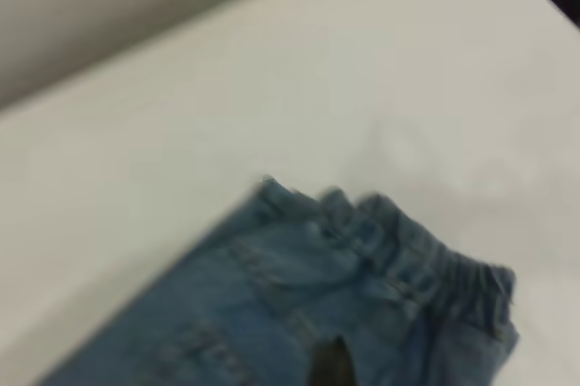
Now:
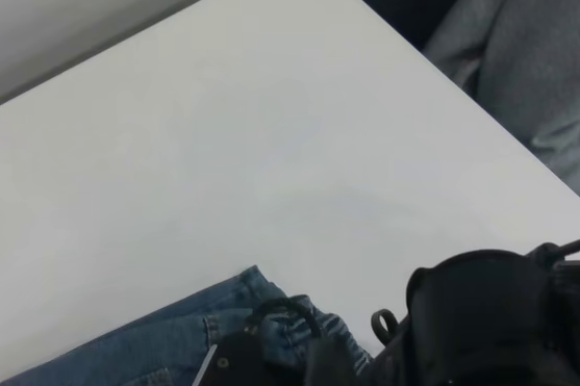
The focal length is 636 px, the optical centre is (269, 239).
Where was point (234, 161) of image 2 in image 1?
[365, 141]
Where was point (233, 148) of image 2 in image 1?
[364, 125]
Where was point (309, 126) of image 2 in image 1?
[457, 105]
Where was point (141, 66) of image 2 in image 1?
[262, 22]
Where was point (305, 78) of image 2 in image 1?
[454, 48]
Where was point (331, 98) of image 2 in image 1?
[485, 73]
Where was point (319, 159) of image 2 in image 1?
[468, 146]
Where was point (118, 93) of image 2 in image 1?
[234, 51]
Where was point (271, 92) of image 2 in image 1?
[412, 61]
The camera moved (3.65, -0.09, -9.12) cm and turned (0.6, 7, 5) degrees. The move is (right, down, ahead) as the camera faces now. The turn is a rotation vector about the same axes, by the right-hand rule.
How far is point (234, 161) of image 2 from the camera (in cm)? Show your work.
In image 1: (365, 141)
Lens distortion: small
Without the rotation = (365, 141) rotated by (-0.6, -7, -5) degrees = (278, 144)
Parallax in x = 278 - 234 = 44 px
Pixels from centre = 278 - 269 = 9 px
Depth = (focal length · move right - pixels from centre · move ahead) / parallax = (636 · 3.65 - 9 · (-9.12)) / 44 = (2321.4 - (-82.08)) / 44 = 2403.48 / 44 = 54.6 cm
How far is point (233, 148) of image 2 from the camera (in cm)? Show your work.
In image 1: (364, 125)
Lens distortion: small
Without the rotation = (364, 125) rotated by (-0.6, -7, -5) degrees = (276, 129)
Parallax in x = 276 - 233 = 43 px
Pixels from centre = 276 - 269 = 7 px
Depth = (focal length · move right - pixels from centre · move ahead) / parallax = (636 · 3.65 - 7 · (-9.12)) / 43 = (2321.4 - (-63.84)) / 43 = 2385.24 / 43 = 55.5 cm
